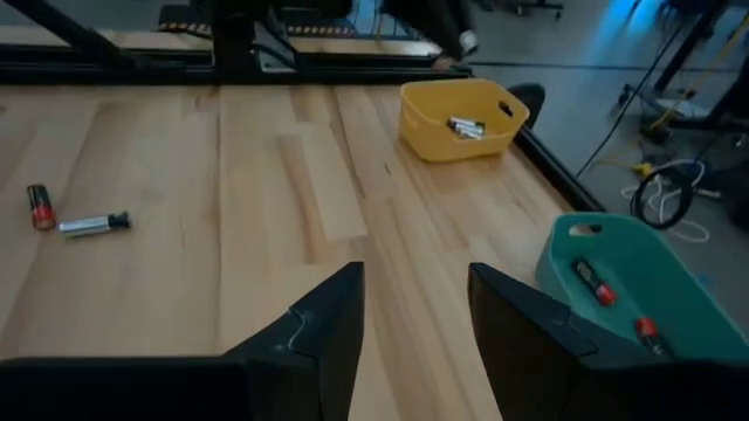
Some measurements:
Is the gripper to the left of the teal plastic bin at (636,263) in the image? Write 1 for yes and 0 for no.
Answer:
1
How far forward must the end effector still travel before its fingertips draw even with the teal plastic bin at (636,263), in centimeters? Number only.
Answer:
21.4
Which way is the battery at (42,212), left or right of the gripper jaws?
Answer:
left
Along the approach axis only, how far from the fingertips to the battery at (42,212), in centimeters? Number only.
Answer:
20.3
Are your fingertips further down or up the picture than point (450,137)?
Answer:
down
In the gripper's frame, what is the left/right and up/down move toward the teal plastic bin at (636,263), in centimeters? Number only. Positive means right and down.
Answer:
(22.7, 11.1)
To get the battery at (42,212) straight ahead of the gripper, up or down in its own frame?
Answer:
down
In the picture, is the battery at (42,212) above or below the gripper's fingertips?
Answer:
above
